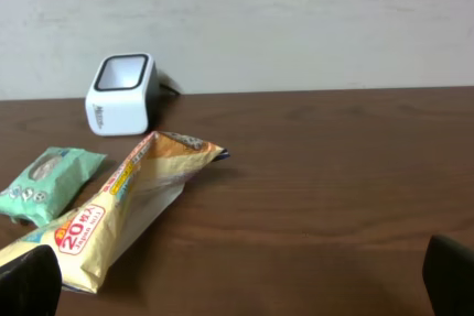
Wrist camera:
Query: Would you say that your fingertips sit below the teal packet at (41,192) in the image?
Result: Yes.
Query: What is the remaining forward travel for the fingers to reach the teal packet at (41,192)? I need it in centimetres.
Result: That'd be 23.5 cm.
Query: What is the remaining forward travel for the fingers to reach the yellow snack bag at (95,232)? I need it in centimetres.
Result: That'd be 12.8 cm.
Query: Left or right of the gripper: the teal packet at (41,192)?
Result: The answer is left.
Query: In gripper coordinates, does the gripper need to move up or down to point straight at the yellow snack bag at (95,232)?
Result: Move the gripper down.
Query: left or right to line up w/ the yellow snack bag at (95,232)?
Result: From what I can see, left.
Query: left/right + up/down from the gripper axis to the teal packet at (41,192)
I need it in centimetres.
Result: It's 19.7 cm to the left and 12.2 cm down.
